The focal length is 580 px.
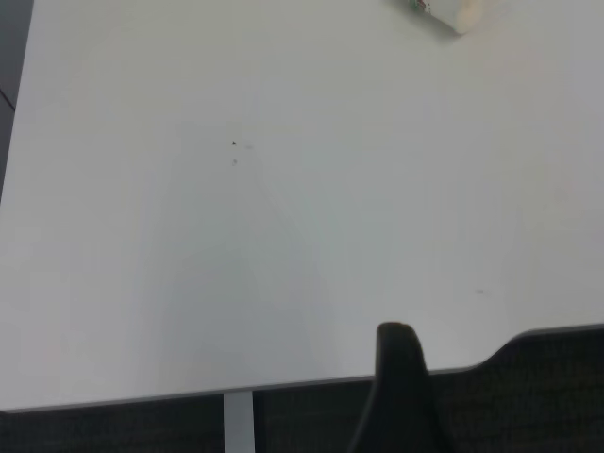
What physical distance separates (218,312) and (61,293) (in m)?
0.136

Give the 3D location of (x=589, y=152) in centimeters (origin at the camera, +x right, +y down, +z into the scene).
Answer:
(26.4, -7.6, 55.0)

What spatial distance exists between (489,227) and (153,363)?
0.310m

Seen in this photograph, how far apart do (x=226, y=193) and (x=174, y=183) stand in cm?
5.2

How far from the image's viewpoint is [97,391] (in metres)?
0.461

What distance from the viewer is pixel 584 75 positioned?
590 millimetres

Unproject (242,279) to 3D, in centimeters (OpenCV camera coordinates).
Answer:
(-5.7, 4.0, 50.0)

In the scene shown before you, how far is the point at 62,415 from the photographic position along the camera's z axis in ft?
4.286

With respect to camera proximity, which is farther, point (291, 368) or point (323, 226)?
point (323, 226)

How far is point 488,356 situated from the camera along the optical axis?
0.465 m

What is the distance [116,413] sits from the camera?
130.3cm

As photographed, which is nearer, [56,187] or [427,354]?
[427,354]

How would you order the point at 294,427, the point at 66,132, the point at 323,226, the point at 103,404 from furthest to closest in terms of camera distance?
the point at 294,427 > the point at 66,132 > the point at 323,226 > the point at 103,404

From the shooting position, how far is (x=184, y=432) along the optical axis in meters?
1.278

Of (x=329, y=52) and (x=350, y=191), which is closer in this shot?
(x=350, y=191)

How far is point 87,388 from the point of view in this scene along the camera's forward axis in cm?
46.2

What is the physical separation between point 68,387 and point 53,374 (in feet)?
0.058

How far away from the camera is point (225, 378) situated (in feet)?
1.517

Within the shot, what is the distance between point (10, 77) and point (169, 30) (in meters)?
0.652

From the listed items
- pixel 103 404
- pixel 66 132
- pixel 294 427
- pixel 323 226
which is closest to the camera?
pixel 103 404

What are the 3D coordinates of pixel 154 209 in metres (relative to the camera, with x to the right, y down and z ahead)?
(-0.142, -0.022, 0.532)

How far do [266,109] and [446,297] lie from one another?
0.257 m

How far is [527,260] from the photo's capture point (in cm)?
50.2
